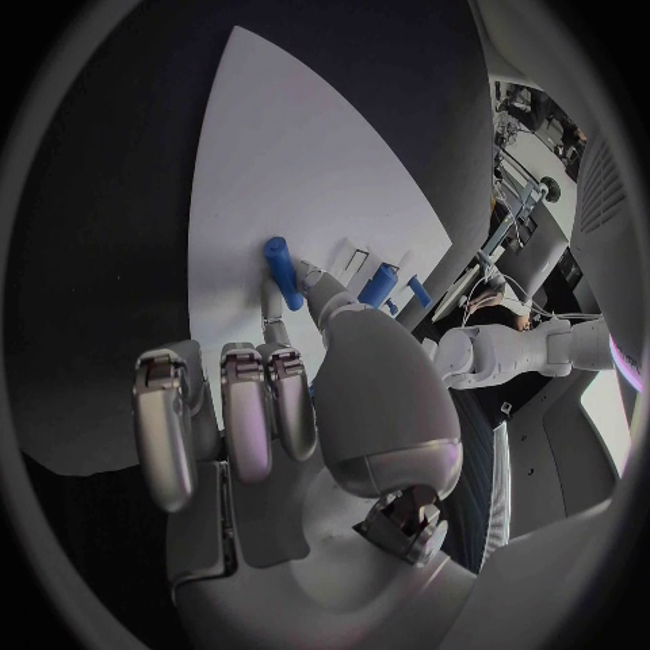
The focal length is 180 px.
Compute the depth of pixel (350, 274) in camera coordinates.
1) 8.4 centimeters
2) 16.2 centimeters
2
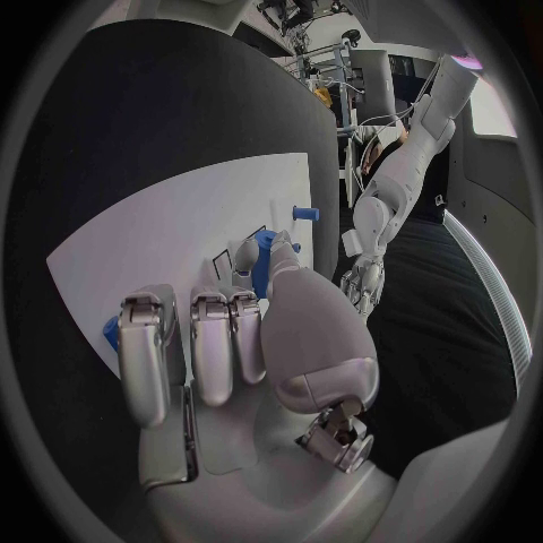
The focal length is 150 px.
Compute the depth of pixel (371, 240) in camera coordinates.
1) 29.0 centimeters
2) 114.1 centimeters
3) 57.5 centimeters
1
